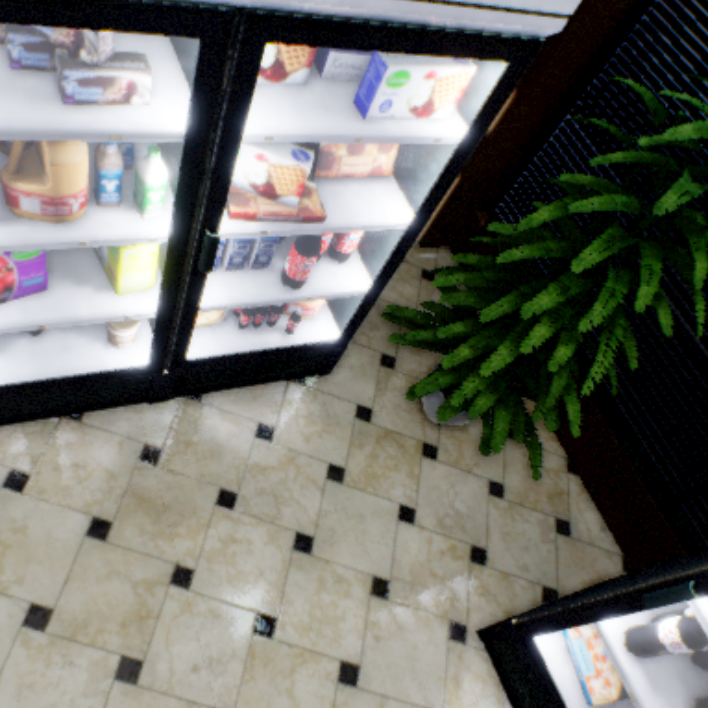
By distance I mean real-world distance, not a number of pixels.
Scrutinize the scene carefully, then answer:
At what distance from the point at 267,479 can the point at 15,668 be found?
1.39 metres

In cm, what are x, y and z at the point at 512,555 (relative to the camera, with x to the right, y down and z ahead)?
(86, 112, 331)

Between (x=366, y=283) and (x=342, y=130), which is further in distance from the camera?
(x=366, y=283)

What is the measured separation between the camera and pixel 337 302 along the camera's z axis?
3.32m

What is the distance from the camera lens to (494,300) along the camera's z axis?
291 cm

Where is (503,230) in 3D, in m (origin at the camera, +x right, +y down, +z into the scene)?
(0.60, -0.50, 2.63)

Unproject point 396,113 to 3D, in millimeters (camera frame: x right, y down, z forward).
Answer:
(133, -826, 2180)

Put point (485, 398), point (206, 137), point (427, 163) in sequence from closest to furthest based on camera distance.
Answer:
point (206, 137) < point (427, 163) < point (485, 398)

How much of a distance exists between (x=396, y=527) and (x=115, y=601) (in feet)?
4.81

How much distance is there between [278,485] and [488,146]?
7.85ft

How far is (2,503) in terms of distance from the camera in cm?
243

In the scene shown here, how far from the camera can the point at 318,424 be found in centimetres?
331

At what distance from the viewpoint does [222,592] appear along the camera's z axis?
8.51 ft

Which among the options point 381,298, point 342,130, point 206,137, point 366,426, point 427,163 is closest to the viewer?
point 206,137

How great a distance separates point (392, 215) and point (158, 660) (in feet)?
7.04

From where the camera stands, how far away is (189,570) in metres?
2.59

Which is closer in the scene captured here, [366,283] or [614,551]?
[366,283]

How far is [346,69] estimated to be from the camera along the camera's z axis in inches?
86.5

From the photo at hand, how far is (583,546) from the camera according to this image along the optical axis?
353 centimetres

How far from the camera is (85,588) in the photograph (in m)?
2.37

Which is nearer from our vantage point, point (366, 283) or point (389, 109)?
point (389, 109)

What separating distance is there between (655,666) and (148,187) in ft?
8.59

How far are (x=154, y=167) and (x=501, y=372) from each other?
5.66 ft
